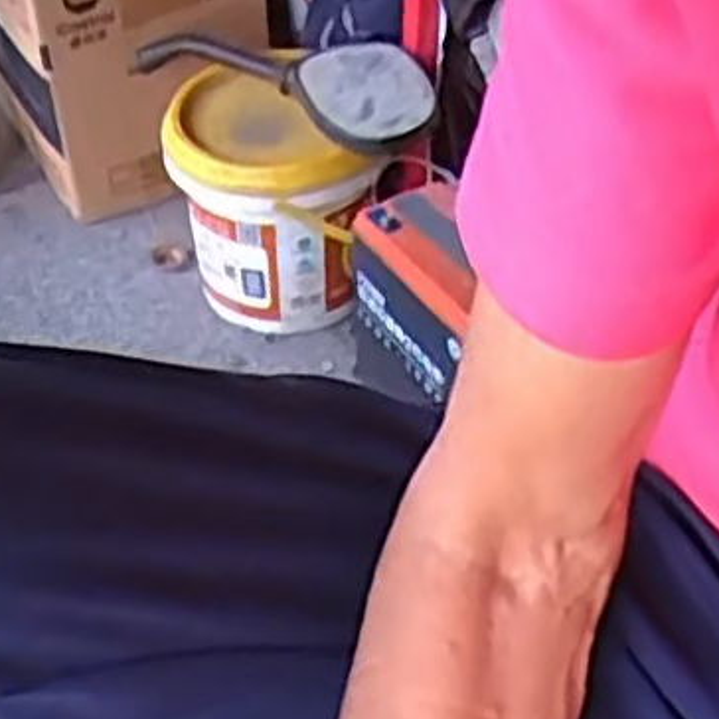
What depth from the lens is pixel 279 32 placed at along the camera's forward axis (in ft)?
3.46

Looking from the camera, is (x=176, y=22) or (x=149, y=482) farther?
(x=176, y=22)

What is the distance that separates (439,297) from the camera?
2.649ft

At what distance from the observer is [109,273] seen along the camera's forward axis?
3.444ft

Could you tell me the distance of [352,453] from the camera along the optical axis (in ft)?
1.21

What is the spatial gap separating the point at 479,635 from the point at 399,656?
0.074 ft

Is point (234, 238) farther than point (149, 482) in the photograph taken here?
Yes

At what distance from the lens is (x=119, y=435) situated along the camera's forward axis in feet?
1.09

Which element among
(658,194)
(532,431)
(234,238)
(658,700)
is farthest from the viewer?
(234,238)

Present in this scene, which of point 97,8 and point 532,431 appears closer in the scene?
point 532,431

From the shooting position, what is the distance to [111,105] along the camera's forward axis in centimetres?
101.7

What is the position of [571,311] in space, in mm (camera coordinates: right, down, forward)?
(49, -11, 291)

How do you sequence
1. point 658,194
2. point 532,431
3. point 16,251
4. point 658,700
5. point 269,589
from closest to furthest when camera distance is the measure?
point 658,194 → point 532,431 → point 269,589 → point 658,700 → point 16,251

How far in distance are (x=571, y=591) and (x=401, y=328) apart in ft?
1.54

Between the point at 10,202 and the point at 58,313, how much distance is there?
152 mm

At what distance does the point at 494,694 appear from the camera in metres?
0.34

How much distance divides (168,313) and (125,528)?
699 mm

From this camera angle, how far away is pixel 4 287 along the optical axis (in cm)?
103.4

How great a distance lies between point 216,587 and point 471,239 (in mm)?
120

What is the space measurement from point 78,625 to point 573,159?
0.17 metres

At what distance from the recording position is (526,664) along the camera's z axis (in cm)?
35.1

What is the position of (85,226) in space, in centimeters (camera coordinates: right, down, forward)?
(-24.4, -11.9, 108.9)

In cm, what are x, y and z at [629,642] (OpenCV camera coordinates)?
(8.4, 8.9, 39.5)
